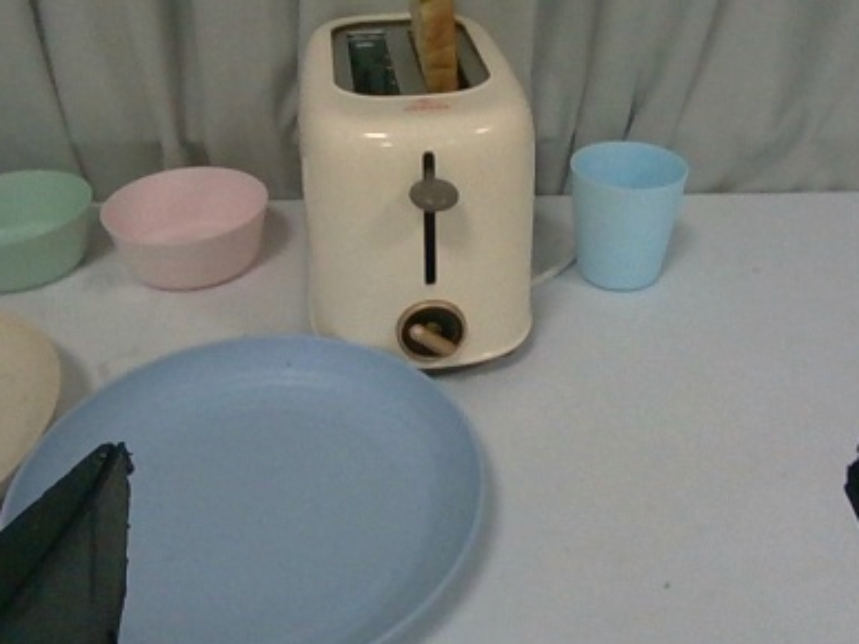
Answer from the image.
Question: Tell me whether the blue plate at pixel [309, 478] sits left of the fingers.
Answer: yes

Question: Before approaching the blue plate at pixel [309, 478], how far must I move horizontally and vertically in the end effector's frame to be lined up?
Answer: 1.8 inches to the left, 10.3 inches down

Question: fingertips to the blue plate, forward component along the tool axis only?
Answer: about 10.3 inches

